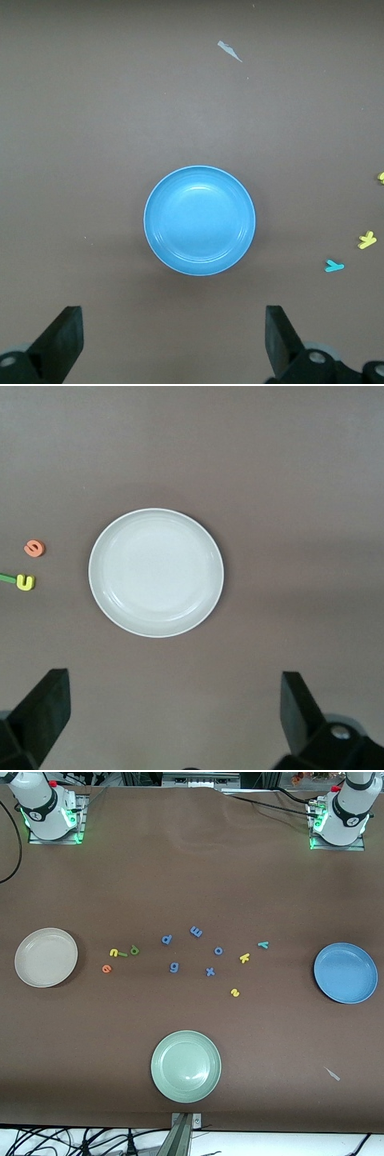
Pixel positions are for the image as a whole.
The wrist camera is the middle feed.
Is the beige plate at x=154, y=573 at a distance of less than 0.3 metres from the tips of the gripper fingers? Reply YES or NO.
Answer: NO.
